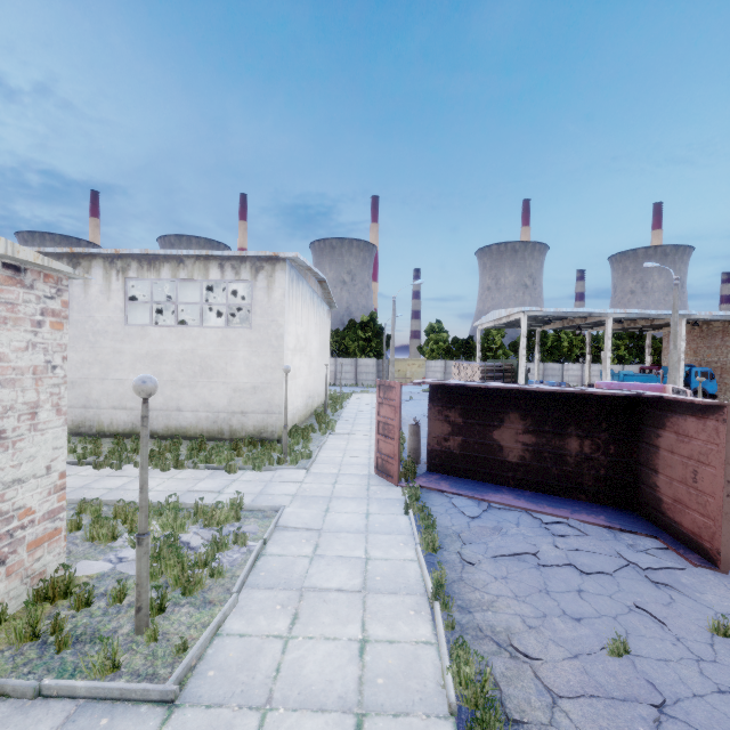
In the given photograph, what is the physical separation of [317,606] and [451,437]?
23.1 feet

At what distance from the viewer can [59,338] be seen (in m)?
5.88

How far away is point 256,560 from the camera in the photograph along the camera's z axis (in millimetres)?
6711

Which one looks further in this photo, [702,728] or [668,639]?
[668,639]

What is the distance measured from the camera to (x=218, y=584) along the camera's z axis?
6.00 metres

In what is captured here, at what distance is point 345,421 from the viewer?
71.1 ft

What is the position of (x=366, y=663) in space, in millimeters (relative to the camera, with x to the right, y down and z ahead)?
(21, 3696, 4523)

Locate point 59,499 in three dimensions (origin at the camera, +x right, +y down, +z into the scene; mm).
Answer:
(-4976, 2186, 5953)

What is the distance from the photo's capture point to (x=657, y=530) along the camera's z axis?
805 cm

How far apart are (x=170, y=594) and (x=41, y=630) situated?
1536 mm

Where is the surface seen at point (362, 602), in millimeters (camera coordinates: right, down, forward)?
(-44, 3673, 5637)

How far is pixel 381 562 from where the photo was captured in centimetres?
675

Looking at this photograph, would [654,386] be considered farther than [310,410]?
No

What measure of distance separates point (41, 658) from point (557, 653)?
21.2ft

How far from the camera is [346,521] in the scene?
27.6 ft

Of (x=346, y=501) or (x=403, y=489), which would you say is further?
(x=403, y=489)

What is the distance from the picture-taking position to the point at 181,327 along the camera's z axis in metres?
15.8

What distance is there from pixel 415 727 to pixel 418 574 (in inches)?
107

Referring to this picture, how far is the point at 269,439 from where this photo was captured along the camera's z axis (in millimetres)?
15781

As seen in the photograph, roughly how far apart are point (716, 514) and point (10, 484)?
456 inches

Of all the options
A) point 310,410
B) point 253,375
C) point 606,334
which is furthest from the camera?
point 606,334

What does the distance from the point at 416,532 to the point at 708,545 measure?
17.8ft

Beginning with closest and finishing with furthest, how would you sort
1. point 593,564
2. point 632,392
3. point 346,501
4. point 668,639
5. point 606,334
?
1. point 668,639
2. point 593,564
3. point 632,392
4. point 346,501
5. point 606,334
